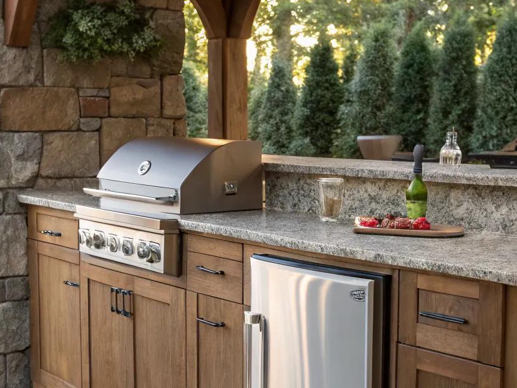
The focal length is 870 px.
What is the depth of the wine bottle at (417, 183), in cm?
283.2
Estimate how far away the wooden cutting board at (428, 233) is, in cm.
267.8
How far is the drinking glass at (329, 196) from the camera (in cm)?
304.1
